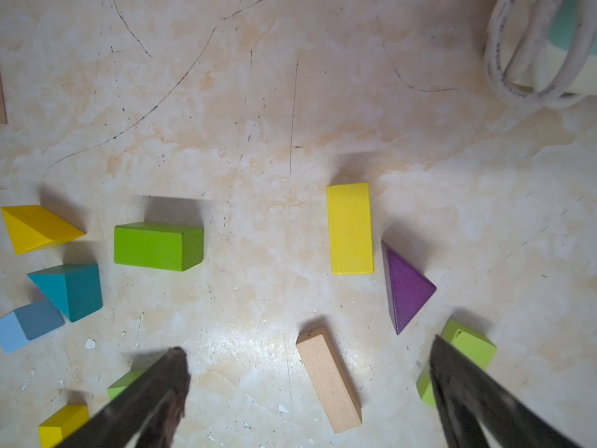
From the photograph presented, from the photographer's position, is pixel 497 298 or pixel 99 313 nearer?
pixel 497 298

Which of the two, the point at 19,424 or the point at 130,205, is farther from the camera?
the point at 19,424

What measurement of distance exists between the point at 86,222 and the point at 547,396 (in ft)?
1.37

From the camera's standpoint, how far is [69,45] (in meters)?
0.24

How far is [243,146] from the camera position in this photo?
214 mm

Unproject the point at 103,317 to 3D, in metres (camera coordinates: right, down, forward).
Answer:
(-0.190, 0.084, 0.257)

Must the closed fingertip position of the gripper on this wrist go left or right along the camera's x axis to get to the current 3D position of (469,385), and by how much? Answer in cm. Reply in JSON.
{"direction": "right", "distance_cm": 4.7}

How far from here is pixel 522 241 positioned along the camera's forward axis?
0.18 metres

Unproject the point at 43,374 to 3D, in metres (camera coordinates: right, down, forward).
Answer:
(-0.264, 0.146, 0.277)

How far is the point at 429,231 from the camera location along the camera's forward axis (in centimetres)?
19.1

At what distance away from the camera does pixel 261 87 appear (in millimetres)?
206

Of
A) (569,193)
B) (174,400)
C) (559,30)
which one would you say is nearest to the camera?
(174,400)

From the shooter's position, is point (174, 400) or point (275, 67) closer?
point (174, 400)

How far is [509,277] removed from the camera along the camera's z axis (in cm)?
18.3

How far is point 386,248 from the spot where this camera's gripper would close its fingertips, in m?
0.10

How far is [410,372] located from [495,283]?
9.4cm

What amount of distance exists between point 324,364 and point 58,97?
32.9 cm

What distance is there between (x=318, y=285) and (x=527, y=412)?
156 millimetres

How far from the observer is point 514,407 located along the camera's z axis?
63 mm

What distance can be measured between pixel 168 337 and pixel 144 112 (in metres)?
0.19

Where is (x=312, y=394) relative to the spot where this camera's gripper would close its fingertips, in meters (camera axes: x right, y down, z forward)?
(0.008, 0.090, 0.126)

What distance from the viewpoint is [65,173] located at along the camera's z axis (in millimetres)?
249

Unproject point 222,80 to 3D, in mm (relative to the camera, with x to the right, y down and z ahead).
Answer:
(-64, -113, 212)

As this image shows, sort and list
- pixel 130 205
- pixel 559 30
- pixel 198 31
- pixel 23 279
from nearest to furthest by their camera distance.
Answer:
pixel 559 30, pixel 198 31, pixel 130 205, pixel 23 279

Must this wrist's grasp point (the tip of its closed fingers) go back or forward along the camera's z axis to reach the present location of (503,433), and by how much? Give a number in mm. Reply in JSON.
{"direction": "back", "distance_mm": 36}

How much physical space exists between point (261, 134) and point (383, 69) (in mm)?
107

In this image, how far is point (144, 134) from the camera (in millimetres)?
230
